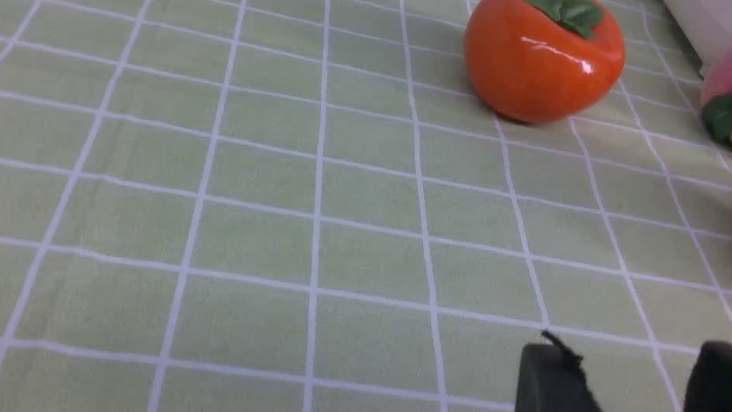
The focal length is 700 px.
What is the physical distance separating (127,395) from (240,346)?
3.8 centimetres

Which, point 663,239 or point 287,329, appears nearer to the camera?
point 287,329

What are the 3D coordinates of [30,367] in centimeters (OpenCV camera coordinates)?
(-9.7, 4.7, 20.3)

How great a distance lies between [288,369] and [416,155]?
0.14m

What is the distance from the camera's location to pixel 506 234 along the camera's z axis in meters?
0.31

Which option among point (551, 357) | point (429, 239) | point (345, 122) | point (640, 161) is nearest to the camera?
point (551, 357)

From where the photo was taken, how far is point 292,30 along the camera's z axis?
0.38m

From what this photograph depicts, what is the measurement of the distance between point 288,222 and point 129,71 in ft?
0.35

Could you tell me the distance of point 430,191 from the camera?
313 millimetres

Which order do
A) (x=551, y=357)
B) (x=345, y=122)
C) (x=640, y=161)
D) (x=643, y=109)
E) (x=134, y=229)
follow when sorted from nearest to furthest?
1. (x=551, y=357)
2. (x=134, y=229)
3. (x=345, y=122)
4. (x=640, y=161)
5. (x=643, y=109)

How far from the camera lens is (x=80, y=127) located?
0.28m

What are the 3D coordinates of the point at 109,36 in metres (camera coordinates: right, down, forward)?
(-0.119, -0.079, 0.327)

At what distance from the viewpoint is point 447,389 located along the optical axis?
239 millimetres

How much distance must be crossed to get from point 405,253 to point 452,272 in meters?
0.02

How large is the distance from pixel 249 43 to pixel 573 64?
16.0 centimetres

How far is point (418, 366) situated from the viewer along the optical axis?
243 millimetres

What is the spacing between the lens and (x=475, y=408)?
0.779 feet

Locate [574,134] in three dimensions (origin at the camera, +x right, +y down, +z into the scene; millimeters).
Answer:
(113, -39, 384)

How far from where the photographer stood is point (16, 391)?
197 mm

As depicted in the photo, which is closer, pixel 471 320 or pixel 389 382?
pixel 389 382

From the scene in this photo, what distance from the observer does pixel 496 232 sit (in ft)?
1.00

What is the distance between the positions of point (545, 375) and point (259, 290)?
0.519 ft

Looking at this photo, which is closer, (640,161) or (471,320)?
(471,320)
